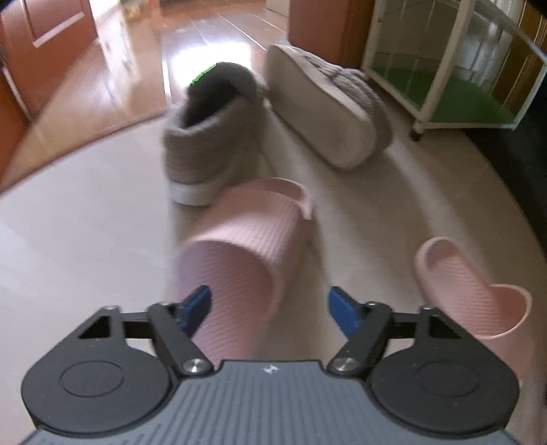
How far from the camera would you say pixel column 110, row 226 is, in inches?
Roughly 10.6in.
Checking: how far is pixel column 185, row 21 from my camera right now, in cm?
I'd estimate 73.9cm.
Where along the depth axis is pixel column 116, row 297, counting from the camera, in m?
Roughly 0.228m from the viewpoint.
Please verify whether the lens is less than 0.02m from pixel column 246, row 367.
no
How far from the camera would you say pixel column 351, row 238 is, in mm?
Pixel column 351, row 238 sits about 271mm away.
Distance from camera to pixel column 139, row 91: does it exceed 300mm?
yes
